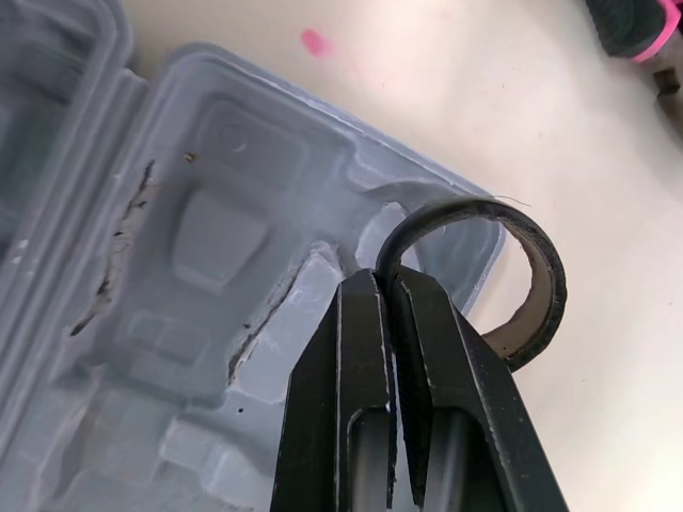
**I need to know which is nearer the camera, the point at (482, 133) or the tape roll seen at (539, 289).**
tape roll seen at (539, 289)

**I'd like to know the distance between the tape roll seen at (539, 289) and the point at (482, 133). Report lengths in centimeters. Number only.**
7.7

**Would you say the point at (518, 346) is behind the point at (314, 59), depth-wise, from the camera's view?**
no

